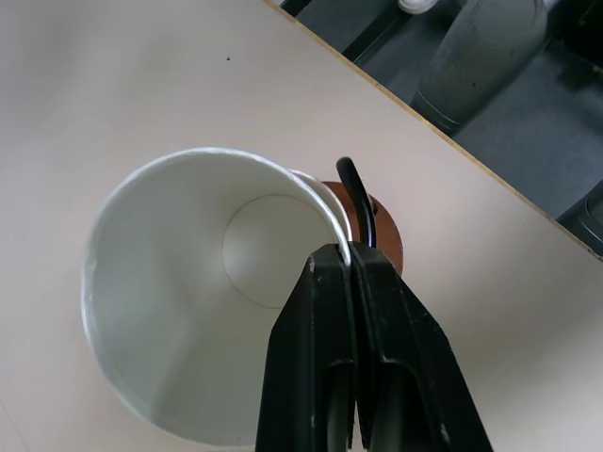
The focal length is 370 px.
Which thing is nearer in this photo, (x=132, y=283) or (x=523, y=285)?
(x=132, y=283)

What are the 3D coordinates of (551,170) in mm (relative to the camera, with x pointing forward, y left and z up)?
(895, -608, 139)

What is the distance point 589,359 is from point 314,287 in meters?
0.25

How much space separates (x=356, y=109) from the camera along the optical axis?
28.3 centimetres

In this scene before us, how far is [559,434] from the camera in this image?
0.23m

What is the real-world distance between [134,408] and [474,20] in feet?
1.43

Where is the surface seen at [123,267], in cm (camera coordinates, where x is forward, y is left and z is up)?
(11.0, 5.3, -1.2)

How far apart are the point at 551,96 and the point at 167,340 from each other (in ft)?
3.55

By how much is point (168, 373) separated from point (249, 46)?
0.923ft

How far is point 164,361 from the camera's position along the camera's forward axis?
11.0 centimetres

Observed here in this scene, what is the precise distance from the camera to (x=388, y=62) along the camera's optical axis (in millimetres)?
922

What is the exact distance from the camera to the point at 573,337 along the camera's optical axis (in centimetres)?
23.2

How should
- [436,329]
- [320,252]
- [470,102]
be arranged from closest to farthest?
[436,329]
[320,252]
[470,102]

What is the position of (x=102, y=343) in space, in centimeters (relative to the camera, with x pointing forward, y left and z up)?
(9.8, 5.3, -3.1)

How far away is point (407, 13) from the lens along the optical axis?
35.79 inches

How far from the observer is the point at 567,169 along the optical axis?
0.89 m

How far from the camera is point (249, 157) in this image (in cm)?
8.9

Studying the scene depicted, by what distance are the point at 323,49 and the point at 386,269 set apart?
10.51 inches

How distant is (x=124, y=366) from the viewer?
3.91 inches

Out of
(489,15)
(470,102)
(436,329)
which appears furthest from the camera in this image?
(470,102)

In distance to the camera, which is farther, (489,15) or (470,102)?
(470,102)

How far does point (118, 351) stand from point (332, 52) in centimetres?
27.1

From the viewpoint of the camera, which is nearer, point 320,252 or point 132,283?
point 320,252
